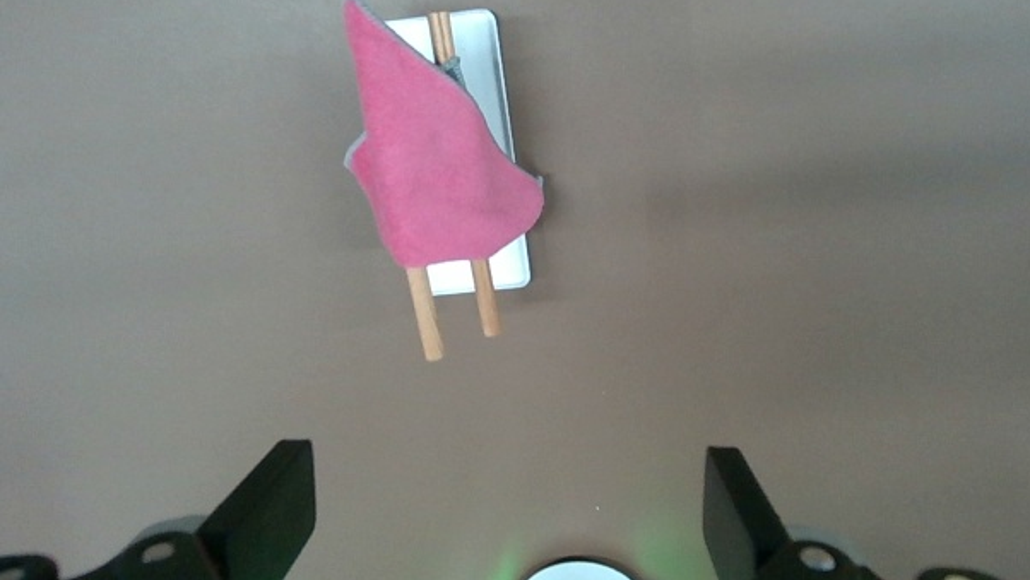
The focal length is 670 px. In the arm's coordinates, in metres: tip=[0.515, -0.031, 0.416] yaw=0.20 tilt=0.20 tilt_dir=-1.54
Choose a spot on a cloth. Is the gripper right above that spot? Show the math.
Cloth: pixel (447, 192)
Spot straight below the gripper: (557, 166)
Offset right in the image: about -0.074 m
Offset up in the image: about 0.005 m (measured in the arm's xy plane; from this camera angle, the point appears below the landing spot)
Image right, in the arm's axes = (cos(yaw), sin(yaw)) = (cos(0.20), sin(0.20)) = (0.980, 0.199)
Image up, in the arm's axes = (-sin(yaw), cos(yaw)) = (-0.199, 0.980)
Move = offset right * image right + offset up * image up = -0.074 * (0.980, 0.199) + 0.005 * (-0.199, 0.980) = (-0.074, -0.010) m
New position = tip + move = (0.515, -0.031) + (-0.074, -0.010) = (0.441, -0.041) m
Distance to move = sqrt((-0.074)^2 + (-0.010)^2) = 0.075 m
Lined up (within 0.02 m)? 0.075 >= 0.02, so no
